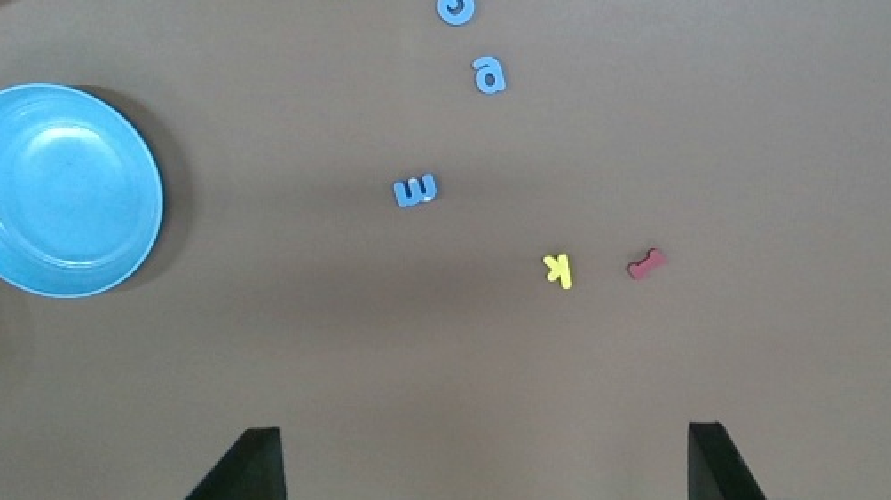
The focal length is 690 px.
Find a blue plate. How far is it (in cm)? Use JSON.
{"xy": [59, 179], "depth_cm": 63.3}
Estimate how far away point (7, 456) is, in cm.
69.8
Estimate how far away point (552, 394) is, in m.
0.671
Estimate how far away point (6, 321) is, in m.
0.671
